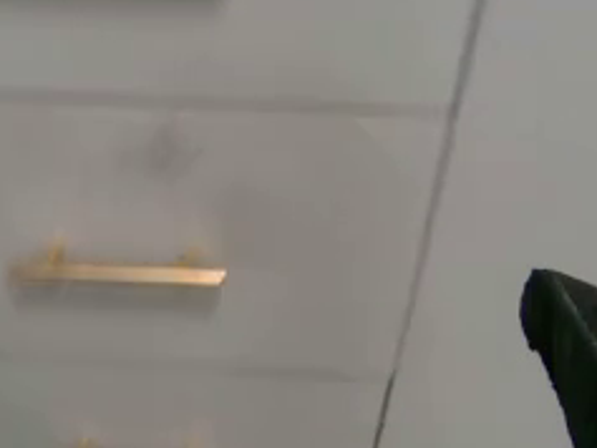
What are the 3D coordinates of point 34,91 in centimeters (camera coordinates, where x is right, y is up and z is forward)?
(-16.6, 8.3, 50.8)

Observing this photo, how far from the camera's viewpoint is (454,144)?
545 mm

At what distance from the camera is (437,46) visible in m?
0.504

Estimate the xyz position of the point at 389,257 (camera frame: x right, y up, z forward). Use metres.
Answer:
(0.062, -0.025, 0.604)

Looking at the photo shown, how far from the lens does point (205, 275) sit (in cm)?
58.9

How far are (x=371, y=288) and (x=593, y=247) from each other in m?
0.151

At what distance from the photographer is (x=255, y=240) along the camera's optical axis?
0.589m

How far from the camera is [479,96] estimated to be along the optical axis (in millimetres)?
526

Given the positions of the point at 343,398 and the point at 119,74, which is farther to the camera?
the point at 343,398

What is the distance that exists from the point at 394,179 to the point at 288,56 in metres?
0.114

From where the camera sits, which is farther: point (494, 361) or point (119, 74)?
point (494, 361)

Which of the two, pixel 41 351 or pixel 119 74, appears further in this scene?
pixel 41 351

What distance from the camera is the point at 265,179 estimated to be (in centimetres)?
55.7

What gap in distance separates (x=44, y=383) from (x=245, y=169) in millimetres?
288

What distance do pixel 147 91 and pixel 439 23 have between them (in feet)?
0.572

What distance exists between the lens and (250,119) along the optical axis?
1.731ft

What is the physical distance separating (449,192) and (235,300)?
0.175 metres

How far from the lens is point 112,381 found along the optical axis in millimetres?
684

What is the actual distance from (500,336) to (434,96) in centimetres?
22.3

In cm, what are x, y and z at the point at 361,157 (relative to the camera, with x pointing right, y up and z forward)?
(3.8, 4.2, 54.9)

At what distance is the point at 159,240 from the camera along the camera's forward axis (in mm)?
586
